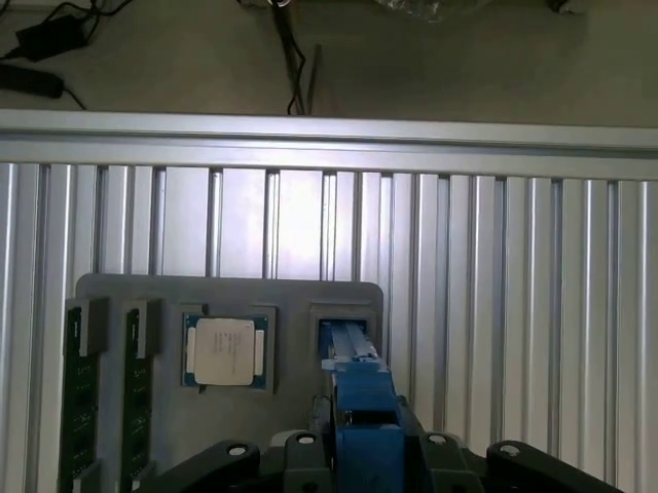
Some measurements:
| point column 348, row 120 distance from viewpoint | 28 cm |
| point column 348, row 120 → point column 298, row 238 length | 9 cm |
| point column 377, row 438 camera depth | 10 cm |
| depth to point column 605, row 186 | 28 cm |
| point column 134, row 83 distance from lens | 112 cm |
| farther one between point column 83, row 33 and point column 298, row 238 | point column 83, row 33 |
